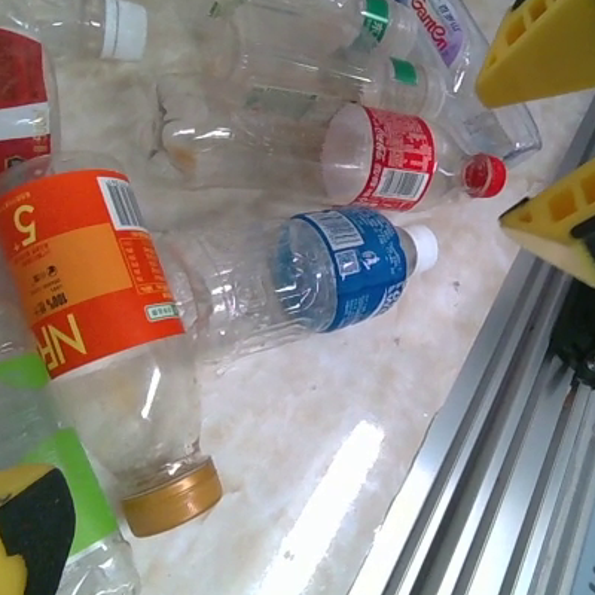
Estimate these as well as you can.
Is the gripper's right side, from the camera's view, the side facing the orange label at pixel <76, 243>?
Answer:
no
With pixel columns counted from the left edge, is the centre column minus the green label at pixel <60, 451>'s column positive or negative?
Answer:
positive
